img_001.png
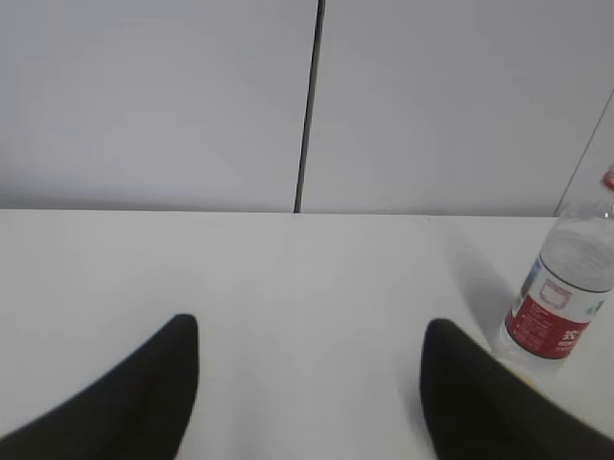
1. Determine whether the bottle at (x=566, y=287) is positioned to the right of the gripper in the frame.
Yes.
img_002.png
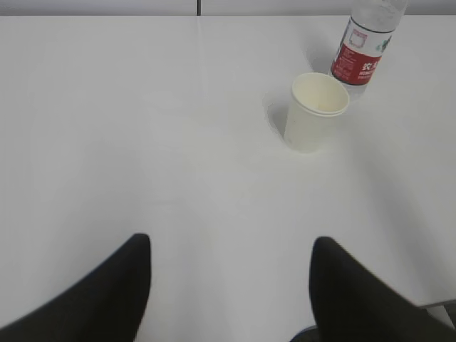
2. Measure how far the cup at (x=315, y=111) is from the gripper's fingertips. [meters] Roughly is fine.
0.31
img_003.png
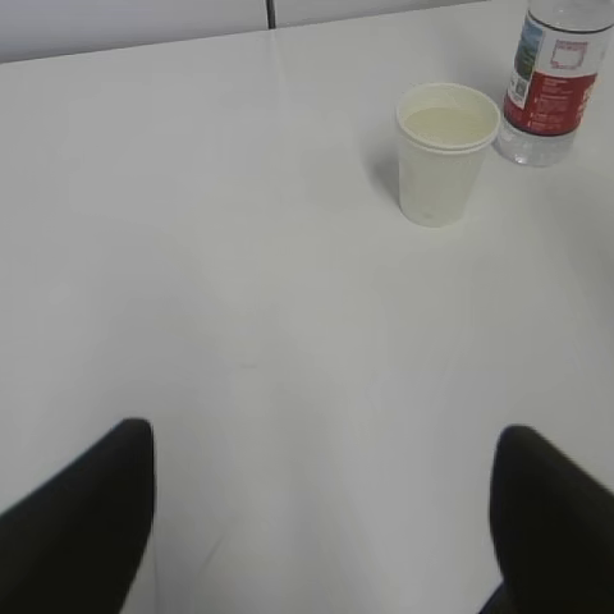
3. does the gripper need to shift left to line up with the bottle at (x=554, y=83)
No.
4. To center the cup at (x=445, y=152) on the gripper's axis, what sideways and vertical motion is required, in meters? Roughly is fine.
right by 0.08; up by 0.01
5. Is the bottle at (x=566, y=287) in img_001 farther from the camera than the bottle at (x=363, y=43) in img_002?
No.
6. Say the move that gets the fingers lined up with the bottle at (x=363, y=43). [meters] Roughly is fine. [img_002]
right by 0.18; up by 0.05
